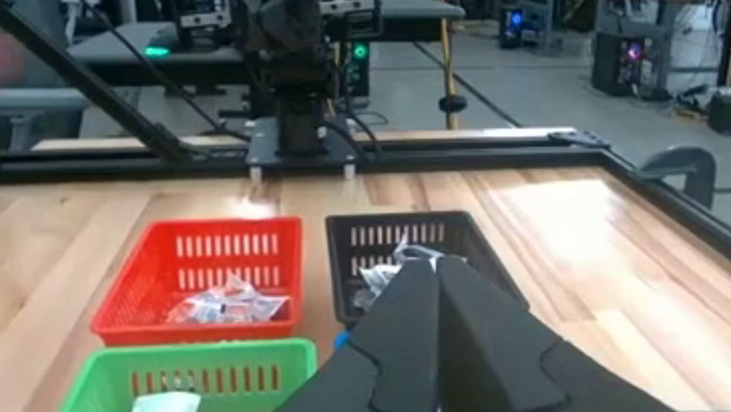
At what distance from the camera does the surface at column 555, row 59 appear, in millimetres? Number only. 4776
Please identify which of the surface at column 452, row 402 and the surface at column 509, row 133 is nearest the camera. surface at column 452, row 402
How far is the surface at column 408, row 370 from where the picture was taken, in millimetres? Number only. 68
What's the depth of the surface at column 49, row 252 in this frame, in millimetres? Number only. 575
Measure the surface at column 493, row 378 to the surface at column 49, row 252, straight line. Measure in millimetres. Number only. 582
